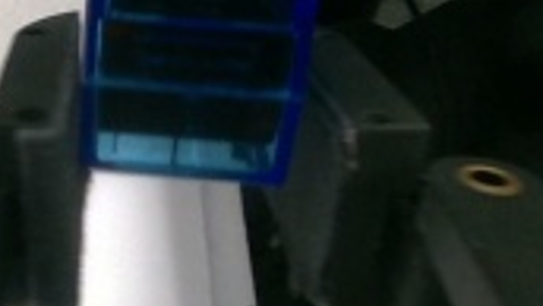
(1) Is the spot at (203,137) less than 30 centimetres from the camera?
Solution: yep
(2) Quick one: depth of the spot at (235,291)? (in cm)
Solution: Roughly 23.3 centimetres.
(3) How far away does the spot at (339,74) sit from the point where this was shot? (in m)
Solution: Its depth is about 0.105 metres.
